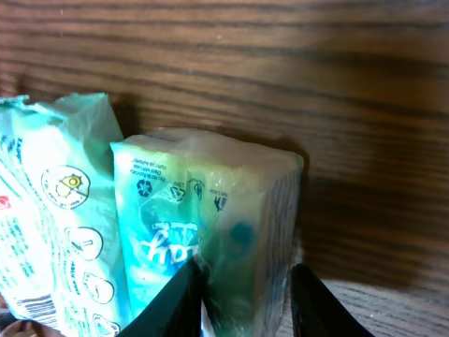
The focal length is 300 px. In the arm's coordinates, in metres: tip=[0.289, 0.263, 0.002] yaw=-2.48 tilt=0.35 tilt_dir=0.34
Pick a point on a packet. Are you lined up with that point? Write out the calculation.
Packet: pixel (208, 185)
Going straight down, the gripper lands at: (254, 278)
Gap right in the picture ≈ -0.008 m
Gap up in the picture ≈ 0.034 m
Picture right, in the arm's axes = (cos(yaw), sin(yaw)) = (cos(-2.48), sin(-2.48)) = (-0.789, -0.614)
Picture up, in the arm's axes = (-sin(yaw), cos(yaw)) = (0.614, -0.789)
Move = gap right × picture right + gap up × picture up = -0.008 × (-0.789, -0.614) + 0.034 × (0.614, -0.789) = (0.027, -0.022) m
Goal = tip + move = (0.289, 0.263) + (0.027, -0.022) = (0.316, 0.241) m
Distance to move = √(0.027² + (-0.022)²) = 0.035 m
Lined up (within 0.02 m)? 0.035 ≥ 0.02, so no
